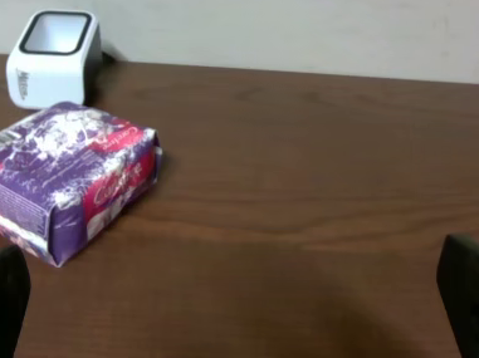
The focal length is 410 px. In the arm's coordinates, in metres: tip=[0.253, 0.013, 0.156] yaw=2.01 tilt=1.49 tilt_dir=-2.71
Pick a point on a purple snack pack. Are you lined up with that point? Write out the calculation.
Purple snack pack: at (45, 181)
Going straight down, the gripper lands: below the image
Error right in the image ~ -0.122 m
Error up in the image ~ 0.162 m
Image right, in the arm's axes = (cos(yaw), sin(yaw)) = (cos(2.01), sin(2.01)) = (-0.425, 0.905)
Image up, in the arm's axes = (-sin(yaw), cos(yaw)) = (-0.905, -0.425)
Move = error right * image right + error up * image up = -0.122 * (-0.425, 0.905) + 0.162 * (-0.905, -0.425) = (-0.095, -0.179) m
New position = tip + move = (0.253, 0.013) + (-0.095, -0.179) = (0.158, -0.166) m
Length of the move = sqrt((-0.095)**2 + (-0.179)**2) = 0.203 m
Lined up (within 0.02 m)? 0.203 >= 0.02, so no
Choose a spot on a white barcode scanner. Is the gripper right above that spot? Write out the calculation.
White barcode scanner: at (54, 58)
Going straight down, the gripper lands: below the image
Error right in the image ~ -0.190 m
Error up in the image ~ 0.369 m
Image right, in the arm's axes = (cos(yaw), sin(yaw)) = (cos(2.01), sin(2.01)) = (-0.425, 0.905)
Image up, in the arm's axes = (-sin(yaw), cos(yaw)) = (-0.905, -0.425)
Move = error right * image right + error up * image up = -0.190 * (-0.425, 0.905) + 0.369 * (-0.905, -0.425) = (-0.253, -0.329) m
New position = tip + move = (0.253, 0.013) + (-0.253, -0.329) = (0.000, -0.316) m
Length of the move = sqrt((-0.253)**2 + (-0.329)**2) = 0.415 m
Lined up (within 0.02 m)? 0.415 >= 0.02, so no
